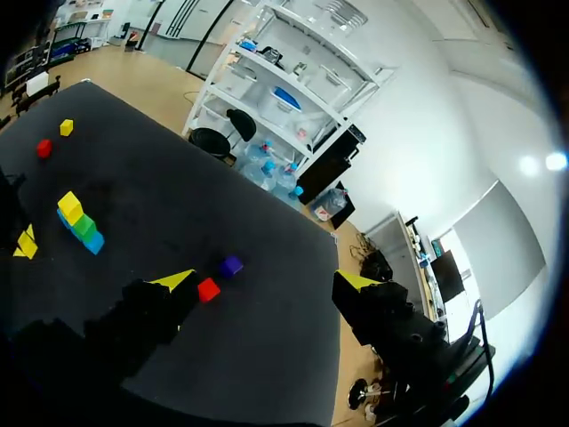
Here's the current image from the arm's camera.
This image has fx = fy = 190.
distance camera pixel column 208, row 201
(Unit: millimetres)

around 413mm

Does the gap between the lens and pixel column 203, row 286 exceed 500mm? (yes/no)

no

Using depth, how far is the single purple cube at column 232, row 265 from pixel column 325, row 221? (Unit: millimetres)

around 1974mm

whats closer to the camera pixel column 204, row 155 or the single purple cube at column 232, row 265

the single purple cube at column 232, row 265

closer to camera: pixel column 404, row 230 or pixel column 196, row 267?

pixel column 196, row 267

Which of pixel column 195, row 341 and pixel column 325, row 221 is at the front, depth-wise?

pixel column 195, row 341

